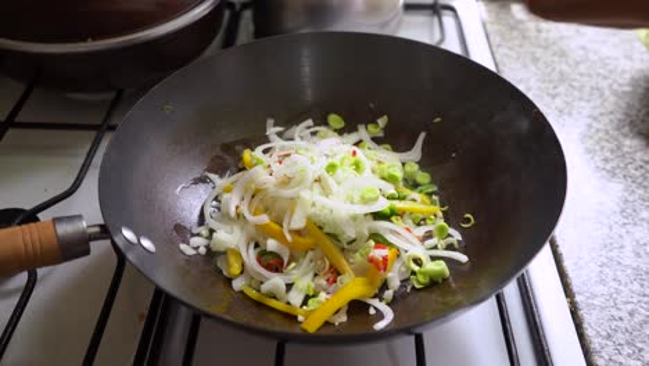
Work out how far the yellow bell pepper strip near (350, 294) is from the camera's viewpoint. A rough figure will do. Answer: 59 cm.
How far back from the lens is the mixed vegetables near (327, 222)? A rough figure will do. Answer: 63 cm.
Is the separation between the surface at (375, 15) and the camera under 100 cm? Reply YES or NO. Answer: YES.
How far does the surface at (254, 216) lie from the point of view of this shot? A rough figure will do. Answer: 64 cm.
Work out how far the surface at (436, 237) is from the camera's viewpoint. A rough figure will do. Answer: 65 cm.
If you stretched a string from the mixed vegetables near (327, 222) straight to the yellow bell pepper strip near (350, 294), how long would it be? A rough figure will do. Answer: 6 cm.
Check whether the distance from the camera to the surface at (99, 58) exceeds 30 cm. Reply YES or NO. Answer: YES.
